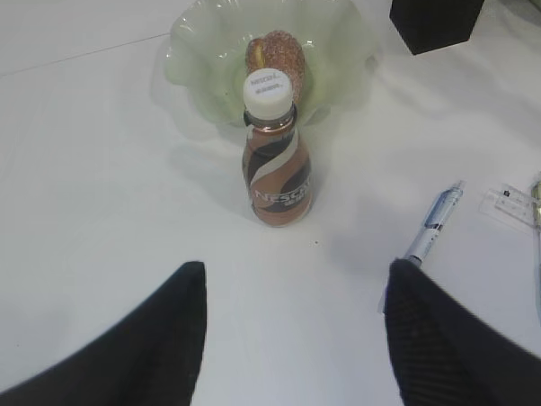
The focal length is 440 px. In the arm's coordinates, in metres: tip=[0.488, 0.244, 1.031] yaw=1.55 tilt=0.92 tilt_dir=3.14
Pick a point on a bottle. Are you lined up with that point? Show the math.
Bottle: at (276, 165)
Where the gripper would land if lowered vertically: (297, 392)
Error right in the picture ≈ -0.016 m
Error up in the picture ≈ 0.140 m
Picture right, in the arm's axes = (cos(yaw), sin(yaw)) = (cos(1.55), sin(1.55)) = (0.021, 1.000)
Picture up, in the arm's axes = (-sin(yaw), cos(yaw)) = (-1.000, 0.021)
Move = error right · picture right + error up · picture up = -0.016 · (0.021, 1.000) + 0.140 · (-1.000, 0.021) = (-0.140, -0.013) m
New position = tip + move = (0.488, 0.244) + (-0.140, -0.013) = (0.348, 0.231) m
Length of the move = √((-0.140)² + (-0.013)²) = 0.141 m
Lined up (within 0.02 m)? 0.141 ≥ 0.02, so no
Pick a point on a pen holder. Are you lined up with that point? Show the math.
Pen holder: at (436, 7)
Where the gripper would land if lowered vertically: (297, 392)
Error right in the picture ≈ 0.142 m
Error up in the picture ≈ 0.352 m
Picture right, in the arm's axes = (cos(yaw), sin(yaw)) = (cos(1.55), sin(1.55)) = (0.021, 1.000)
Picture up, in the arm's axes = (-sin(yaw), cos(yaw)) = (-1.000, 0.021)
Move = error right · picture right + error up · picture up = 0.142 · (0.021, 1.000) + 0.352 · (-1.000, 0.021) = (-0.349, 0.149) m
New position = tip + move = (0.488, 0.244) + (-0.349, 0.149) = (0.139, 0.393) m
Length of the move = √((-0.349)² + 0.149²) = 0.379 m
Lined up (within 0.02 m)? 0.379 ≥ 0.02, so no
